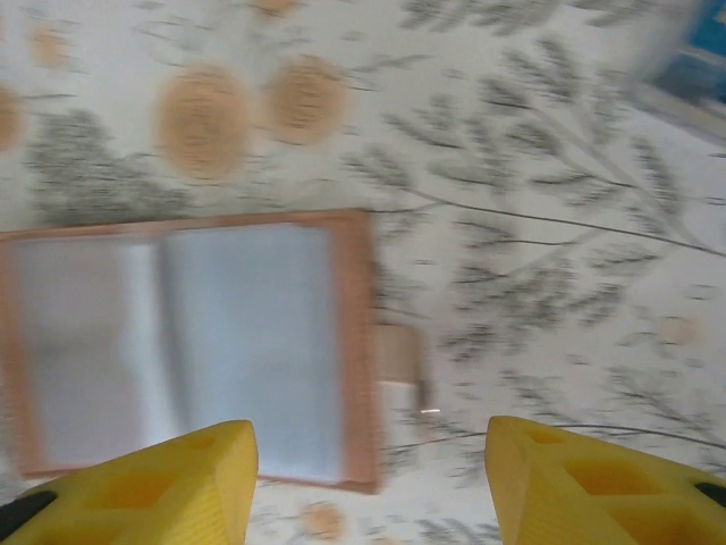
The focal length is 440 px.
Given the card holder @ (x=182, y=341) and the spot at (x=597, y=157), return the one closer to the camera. The spot at (x=597, y=157) is nearer.
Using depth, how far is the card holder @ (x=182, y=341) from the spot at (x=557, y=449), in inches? Around 6.1in.
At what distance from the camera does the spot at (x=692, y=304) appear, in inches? That's 5.1in.
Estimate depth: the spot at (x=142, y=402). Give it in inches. Around 7.5in.
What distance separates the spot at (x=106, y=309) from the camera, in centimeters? Roughly 19.2cm.
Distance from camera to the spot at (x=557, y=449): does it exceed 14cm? no
